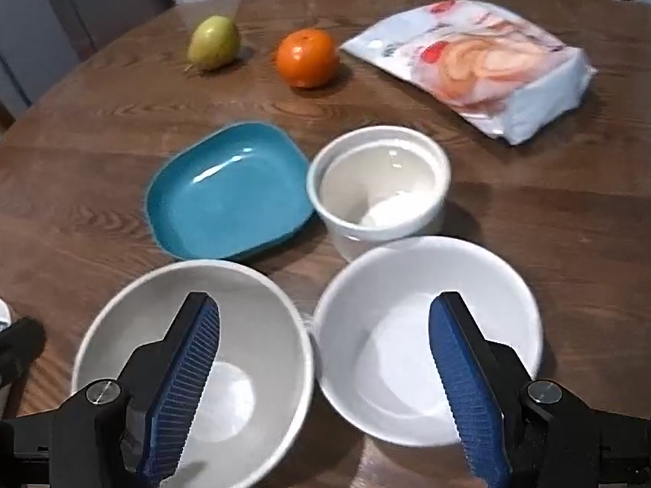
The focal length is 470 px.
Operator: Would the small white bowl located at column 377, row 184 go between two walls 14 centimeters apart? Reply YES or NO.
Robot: YES.
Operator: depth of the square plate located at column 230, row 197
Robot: Around 37 centimeters.
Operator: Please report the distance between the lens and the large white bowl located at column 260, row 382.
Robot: Around 26 centimeters.
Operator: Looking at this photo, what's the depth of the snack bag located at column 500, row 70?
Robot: Around 33 centimeters.
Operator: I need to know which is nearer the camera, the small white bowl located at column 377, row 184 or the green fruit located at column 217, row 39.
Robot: The small white bowl.
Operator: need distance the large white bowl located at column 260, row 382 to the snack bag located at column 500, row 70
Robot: Around 28 centimeters.
